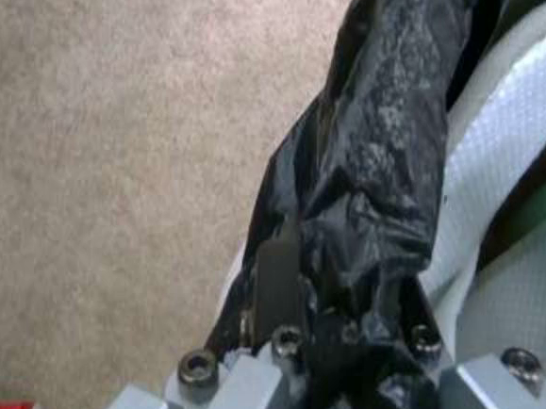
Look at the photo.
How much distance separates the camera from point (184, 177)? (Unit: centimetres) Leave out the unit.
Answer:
49.5
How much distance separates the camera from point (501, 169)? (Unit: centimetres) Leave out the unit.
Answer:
16.8
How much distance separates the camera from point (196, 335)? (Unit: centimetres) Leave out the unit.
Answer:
42.4
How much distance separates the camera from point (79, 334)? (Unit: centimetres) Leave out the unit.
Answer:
40.6
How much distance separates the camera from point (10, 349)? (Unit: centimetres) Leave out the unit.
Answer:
38.7
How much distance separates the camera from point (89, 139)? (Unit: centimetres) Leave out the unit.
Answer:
48.8
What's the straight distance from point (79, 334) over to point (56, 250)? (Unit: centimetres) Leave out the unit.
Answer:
6.7
